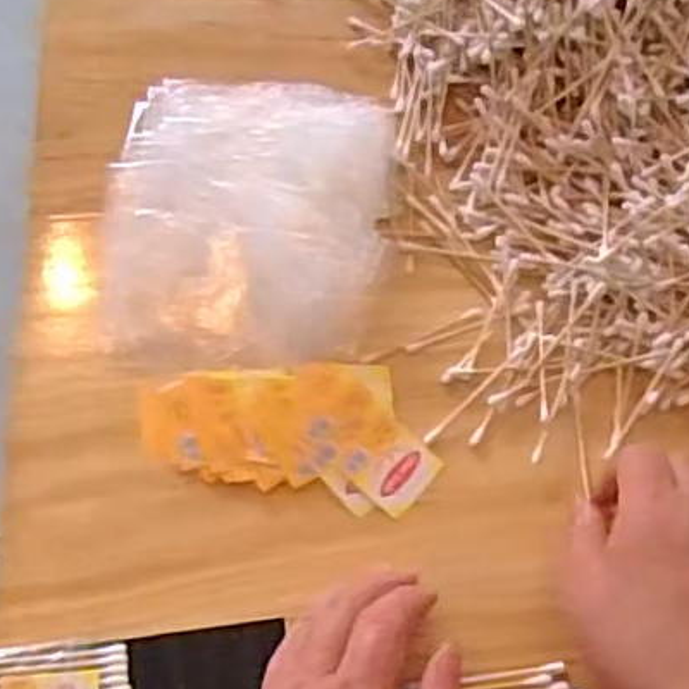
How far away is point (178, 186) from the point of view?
55.6cm

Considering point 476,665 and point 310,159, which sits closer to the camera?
point 476,665

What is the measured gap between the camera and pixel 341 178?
55.5 cm

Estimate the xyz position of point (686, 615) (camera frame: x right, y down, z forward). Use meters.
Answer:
(0.136, 0.108, 0.404)

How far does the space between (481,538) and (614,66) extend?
0.892 ft

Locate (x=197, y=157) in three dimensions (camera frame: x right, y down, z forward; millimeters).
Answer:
(-82, -104, 563)

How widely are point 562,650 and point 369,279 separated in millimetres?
208

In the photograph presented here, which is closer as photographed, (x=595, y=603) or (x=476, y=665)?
(x=595, y=603)

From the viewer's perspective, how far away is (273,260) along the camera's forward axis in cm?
54.0

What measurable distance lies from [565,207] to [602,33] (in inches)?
4.14

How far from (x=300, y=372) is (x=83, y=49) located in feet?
0.869

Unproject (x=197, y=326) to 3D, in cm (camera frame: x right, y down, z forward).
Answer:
(-7.7, -1.0, 53.1)

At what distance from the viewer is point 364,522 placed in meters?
0.500

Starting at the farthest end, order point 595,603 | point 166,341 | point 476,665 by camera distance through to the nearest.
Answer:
point 166,341 > point 476,665 > point 595,603

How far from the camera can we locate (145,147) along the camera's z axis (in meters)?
0.569

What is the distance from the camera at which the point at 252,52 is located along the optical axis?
2.082 ft

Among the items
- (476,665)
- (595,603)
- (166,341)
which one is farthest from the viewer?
(166,341)

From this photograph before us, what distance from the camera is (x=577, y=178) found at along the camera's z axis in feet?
1.878

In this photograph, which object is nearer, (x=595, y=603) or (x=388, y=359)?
(x=595, y=603)

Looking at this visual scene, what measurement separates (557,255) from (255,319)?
6.64 inches

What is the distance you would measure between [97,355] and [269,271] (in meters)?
0.099

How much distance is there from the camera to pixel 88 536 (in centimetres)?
48.8

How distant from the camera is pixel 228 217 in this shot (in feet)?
1.797
